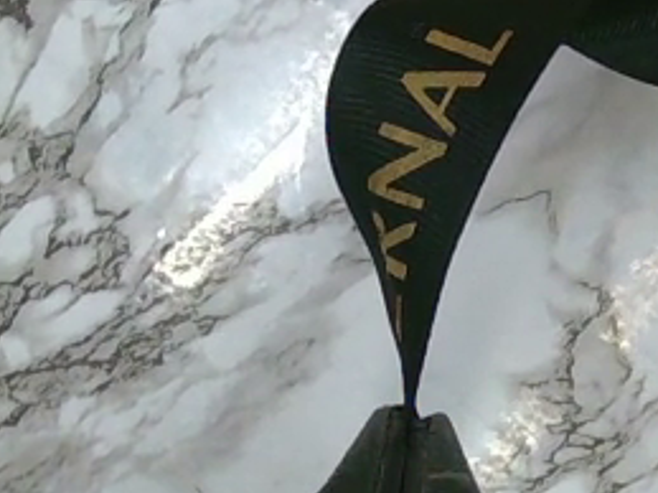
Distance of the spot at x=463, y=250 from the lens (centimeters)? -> 23.0
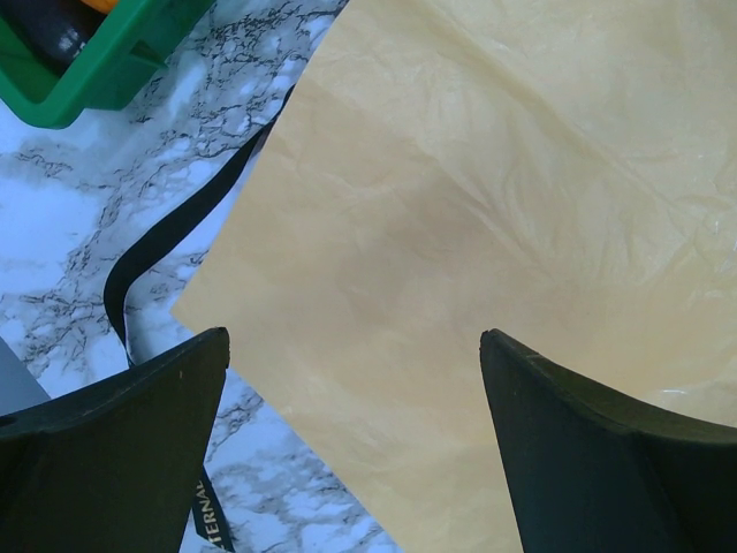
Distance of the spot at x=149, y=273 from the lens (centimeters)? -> 30.8
